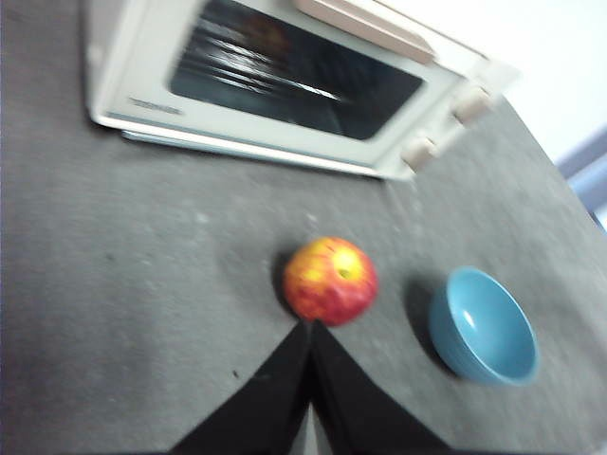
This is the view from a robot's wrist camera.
how wide would u say the apple is
=> 0.075 m
The bowl and the apple: which one is nearer to the camera?
=> the apple
Measure how far the apple @ (329,280) and the bowl @ (481,332) are from each other.
=> 0.238 m or so.
